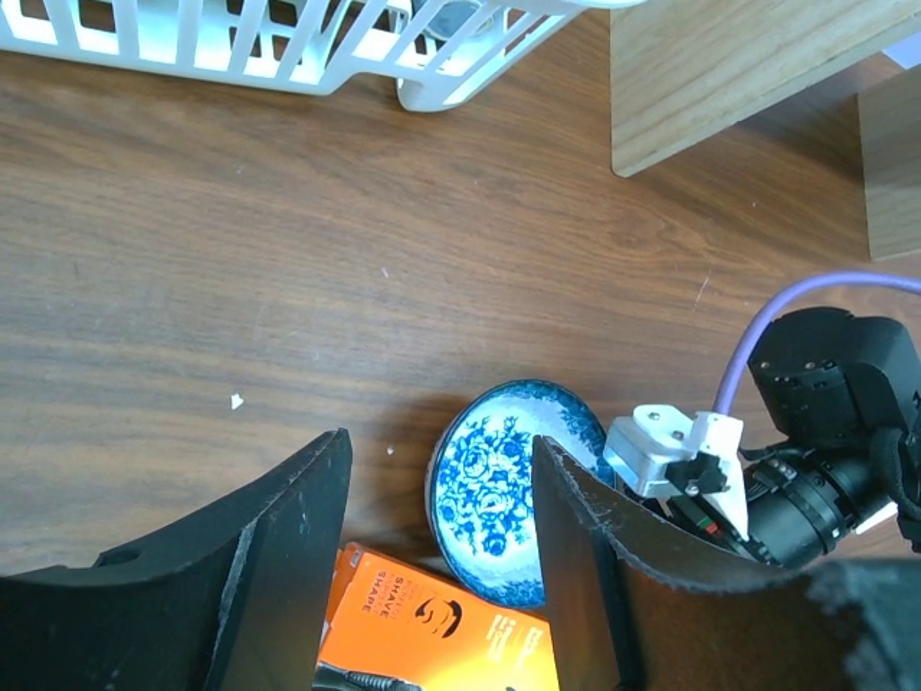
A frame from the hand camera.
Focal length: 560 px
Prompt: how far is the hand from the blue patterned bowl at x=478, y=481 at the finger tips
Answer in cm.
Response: 19.4 cm

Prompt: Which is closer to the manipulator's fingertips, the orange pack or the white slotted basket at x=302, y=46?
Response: the orange pack

